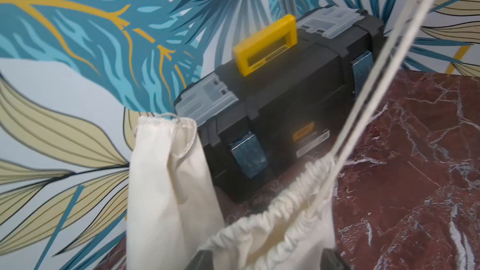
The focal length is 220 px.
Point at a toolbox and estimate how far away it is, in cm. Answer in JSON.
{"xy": [269, 107], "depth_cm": 34.9}
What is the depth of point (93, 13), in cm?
36.9
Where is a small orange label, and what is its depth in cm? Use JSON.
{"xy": [309, 127], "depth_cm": 41.7}
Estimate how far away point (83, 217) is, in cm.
42.6
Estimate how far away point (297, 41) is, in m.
0.42
